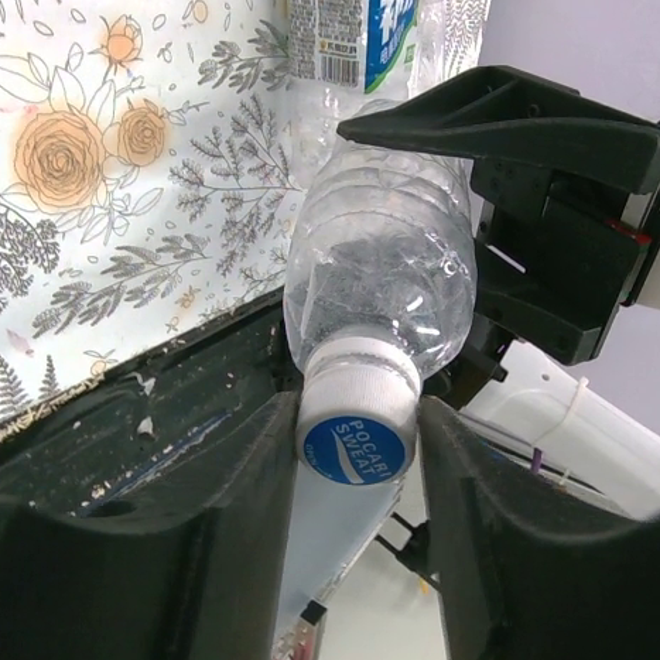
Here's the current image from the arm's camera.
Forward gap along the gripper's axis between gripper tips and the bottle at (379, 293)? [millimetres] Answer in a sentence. The forward distance from the fingertips along the gripper's axis to the bottle at (379, 293) is 27 mm.
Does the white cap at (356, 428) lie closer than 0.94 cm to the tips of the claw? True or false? false
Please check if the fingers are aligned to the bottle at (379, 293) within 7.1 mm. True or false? false
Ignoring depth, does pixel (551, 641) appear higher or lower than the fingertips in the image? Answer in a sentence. In the image, pixel (551, 641) appears lower than the fingertips.
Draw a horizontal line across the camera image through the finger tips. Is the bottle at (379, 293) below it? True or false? False.
